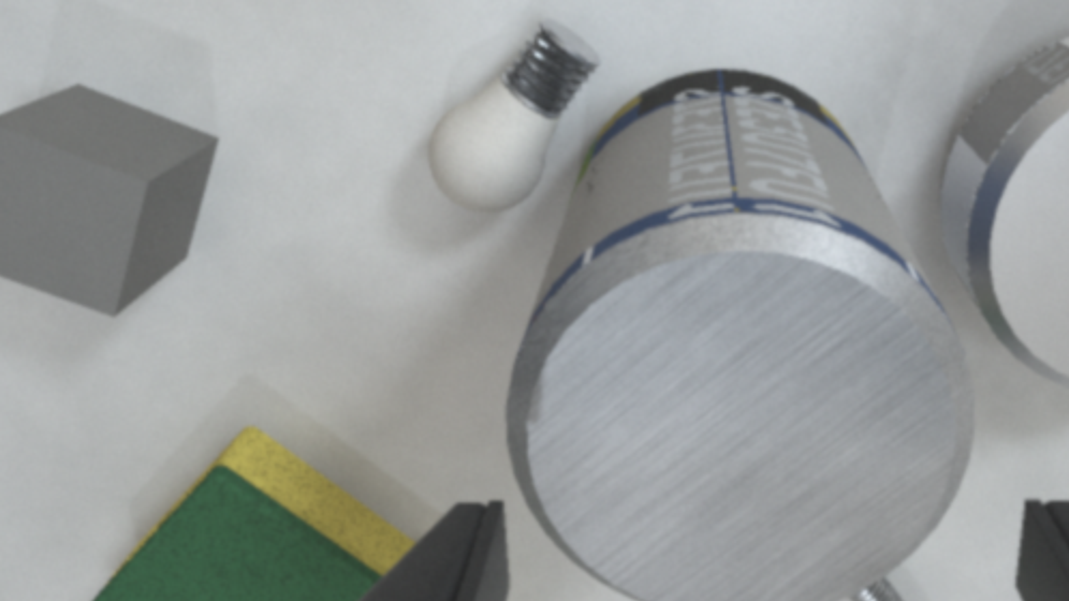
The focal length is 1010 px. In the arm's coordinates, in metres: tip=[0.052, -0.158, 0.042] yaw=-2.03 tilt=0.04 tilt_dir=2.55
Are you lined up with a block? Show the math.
Block: at (95, 196)
Going straight down, the gripper lands at: (754, 460)
Offset right in the picture ≈ -0.141 m
Offset up in the picture ≈ 0.019 m
Picture right, in the arm's axes = (cos(yaw), sin(yaw)) = (cos(-2.03), sin(-2.03)) = (-0.443, -0.896)
Picture up, in the arm's axes = (-sin(yaw), cos(yaw)) = (0.896, -0.443)
Move = offset right * picture right + offset up * picture up = -0.141 * (-0.443, -0.896) + 0.019 * (0.896, -0.443) = (0.079, 0.118) m
New position = tip + move = (0.052, -0.158) + (0.079, 0.118) = (0.131, -0.040) m
Distance to move = sqrt(0.079^2 + 0.118^2) = 0.142 m
Lined up (within 0.02 m)? 0.142 >= 0.02, so no
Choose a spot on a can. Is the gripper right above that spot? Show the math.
Can: at (735, 361)
Going straight down, the gripper lands at: (754, 460)
Offset right in the picture ≈ -0.003 m
Offset up in the picture ≈ 0.017 m
Picture right, in the arm's axes = (cos(yaw), sin(yaw)) = (cos(-2.03), sin(-2.03)) = (-0.443, -0.896)
Picture up, in the arm's axes = (-sin(yaw), cos(yaw)) = (0.896, -0.443)
Move = offset right * picture right + offset up * picture up = -0.003 * (-0.443, -0.896) + 0.017 * (0.896, -0.443) = (0.017, -0.005) m
New position = tip + move = (0.052, -0.158) + (0.017, -0.005) = (0.069, -0.163) m
Distance to move = sqrt(0.017^2 + (-0.005)^2) = 0.018 m
Lined up (within 0.02 m)? 0.018 < 0.02, so yes
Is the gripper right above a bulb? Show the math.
Bulb: at (509, 123)
Going straight down, the gripper lands at: (754, 460)
Offset right in the picture ≈ -0.051 m
Offset up in the picture ≈ 0.032 m
Picture right, in the arm's axes = (cos(yaw), sin(yaw)) = (cos(-2.03), sin(-2.03)) = (-0.443, -0.896)
Picture up, in the arm's axes = (-sin(yaw), cos(yaw)) = (0.896, -0.443)
Move = offset right * picture right + offset up * picture up = -0.051 * (-0.443, -0.896) + 0.032 * (0.896, -0.443) = (0.051, 0.032) m
New position = tip + move = (0.052, -0.158) + (0.051, 0.032) = (0.103, -0.126) m
Distance to move = sqrt(0.051^2 + 0.032^2) = 0.060 m
Lined up (within 0.02 m)? 0.060 >= 0.02, so no
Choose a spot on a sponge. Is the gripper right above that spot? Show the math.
Sponge: at (250, 569)
Going straight down, the gripper lands at: (754, 460)
Offset right in the picture ≈ -0.128 m
Offset up in the picture ≈ -0.090 m
Picture right, in the arm's axes = (cos(yaw), sin(yaw)) = (cos(-2.03), sin(-2.03)) = (-0.443, -0.896)
Picture up, in the arm's axes = (-sin(yaw), cos(yaw)) = (0.896, -0.443)
Move = offset right * picture right + offset up * picture up = -0.128 * (-0.443, -0.896) + (-0.090) * (0.896, -0.443) = (-0.024, 0.155) m
New position = tip + move = (0.052, -0.158) + (-0.024, 0.155) = (0.028, -0.003) m
Distance to move = sqrt((-0.024)^2 + 0.155^2) = 0.157 m
Lined up (within 0.02 m)? 0.157 >= 0.02, so no
